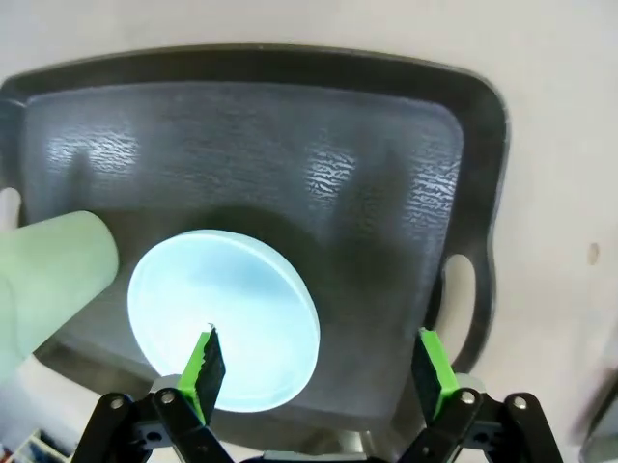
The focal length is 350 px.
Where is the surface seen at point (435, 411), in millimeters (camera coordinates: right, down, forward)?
(43, 54, 99)

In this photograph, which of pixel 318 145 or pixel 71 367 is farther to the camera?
pixel 71 367

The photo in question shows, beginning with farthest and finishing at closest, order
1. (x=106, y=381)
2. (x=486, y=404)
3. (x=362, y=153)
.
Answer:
1. (x=106, y=381)
2. (x=362, y=153)
3. (x=486, y=404)

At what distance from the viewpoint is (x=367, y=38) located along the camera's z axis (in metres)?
0.16

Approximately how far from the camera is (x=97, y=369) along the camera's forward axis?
0.30m

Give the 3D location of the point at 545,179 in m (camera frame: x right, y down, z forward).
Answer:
(0.137, -0.035, 0.162)

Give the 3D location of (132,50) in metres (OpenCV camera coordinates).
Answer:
(-0.114, -0.130, 0.195)

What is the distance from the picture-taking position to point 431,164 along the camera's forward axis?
0.18 meters

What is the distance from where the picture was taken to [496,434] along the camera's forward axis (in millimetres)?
85

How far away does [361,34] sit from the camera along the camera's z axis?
0.16 meters

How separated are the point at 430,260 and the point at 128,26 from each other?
259 millimetres

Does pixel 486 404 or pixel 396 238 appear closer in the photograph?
pixel 486 404

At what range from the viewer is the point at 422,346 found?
121 millimetres

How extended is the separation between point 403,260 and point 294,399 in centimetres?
14.3

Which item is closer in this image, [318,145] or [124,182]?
[318,145]

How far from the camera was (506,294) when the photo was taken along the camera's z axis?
18.8 cm

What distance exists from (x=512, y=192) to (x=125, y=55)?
25.2cm

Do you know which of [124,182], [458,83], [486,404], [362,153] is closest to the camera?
[486,404]

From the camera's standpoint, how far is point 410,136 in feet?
0.59

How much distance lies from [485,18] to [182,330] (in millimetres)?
246

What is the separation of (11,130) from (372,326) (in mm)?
362

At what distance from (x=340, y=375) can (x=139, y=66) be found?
25.3 centimetres

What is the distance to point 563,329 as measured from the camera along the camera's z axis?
0.18 meters
